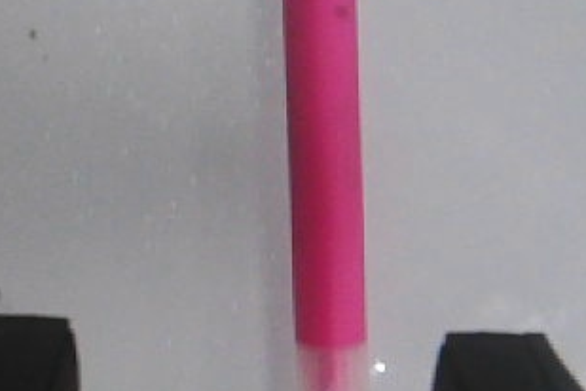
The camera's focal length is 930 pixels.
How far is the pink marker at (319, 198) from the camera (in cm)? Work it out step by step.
Actual span ~ 1.5 cm
Endpoints: (290, 199), (360, 197)
Span in the image = sqrt((360 - 290)**2 + (199 - 197)**2) = 70 px
Depth = focal length * actual span / span in the image = 930 * 1.5 / 70 = 19.9 cm
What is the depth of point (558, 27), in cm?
20.2
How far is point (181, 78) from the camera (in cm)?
20.4
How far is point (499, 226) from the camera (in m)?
0.202
